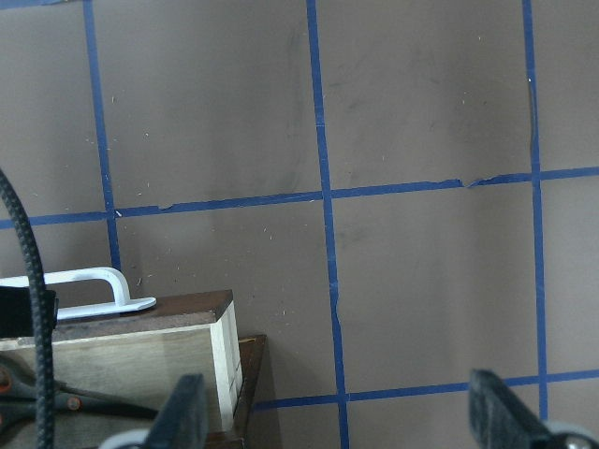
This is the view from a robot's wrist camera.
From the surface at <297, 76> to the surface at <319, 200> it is 0.139 metres.
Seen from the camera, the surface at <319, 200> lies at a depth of 0.491 metres.
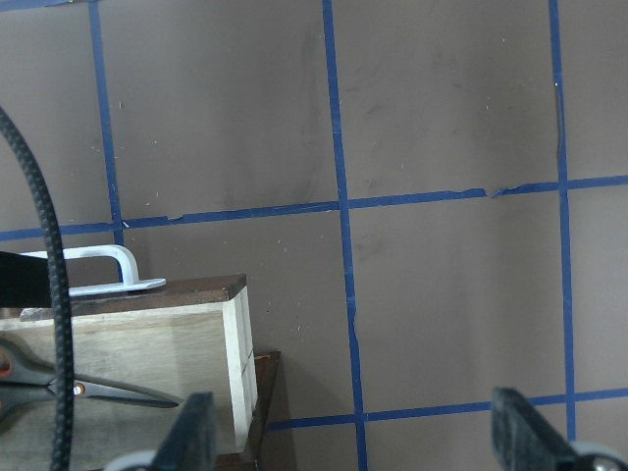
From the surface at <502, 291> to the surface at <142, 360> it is 0.373 metres.
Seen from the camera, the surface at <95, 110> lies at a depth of 0.480 metres.
